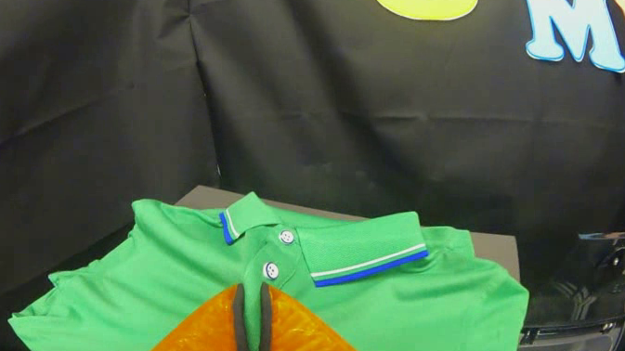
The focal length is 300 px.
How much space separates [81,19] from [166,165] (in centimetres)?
48.1

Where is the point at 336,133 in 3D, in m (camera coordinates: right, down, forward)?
(0.072, -0.138, 0.865)

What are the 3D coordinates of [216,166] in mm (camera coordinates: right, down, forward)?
(-289, -31, 891)

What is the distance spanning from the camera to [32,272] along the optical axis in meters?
0.427

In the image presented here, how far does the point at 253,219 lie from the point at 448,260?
0.170 meters

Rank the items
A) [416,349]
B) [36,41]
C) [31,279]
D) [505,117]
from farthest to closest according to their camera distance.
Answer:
[505,117]
[31,279]
[36,41]
[416,349]

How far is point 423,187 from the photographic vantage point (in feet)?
2.807

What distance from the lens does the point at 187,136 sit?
0.765 m

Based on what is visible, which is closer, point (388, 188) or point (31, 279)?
point (31, 279)

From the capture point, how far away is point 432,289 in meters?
0.193

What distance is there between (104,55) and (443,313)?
75.3 cm

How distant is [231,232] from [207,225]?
0.035 meters

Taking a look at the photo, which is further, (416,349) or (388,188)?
(388,188)

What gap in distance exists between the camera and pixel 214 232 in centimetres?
26.2

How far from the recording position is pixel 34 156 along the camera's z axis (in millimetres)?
416

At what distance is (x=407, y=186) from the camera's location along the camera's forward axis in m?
0.871

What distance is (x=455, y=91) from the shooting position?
707 millimetres

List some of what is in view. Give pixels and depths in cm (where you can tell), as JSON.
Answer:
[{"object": "black cloth wall", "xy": [30, 102], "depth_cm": 38.0}, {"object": "dark washing machine", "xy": [596, 279]}, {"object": "green polo shirt", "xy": [401, 316], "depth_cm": 17.6}]
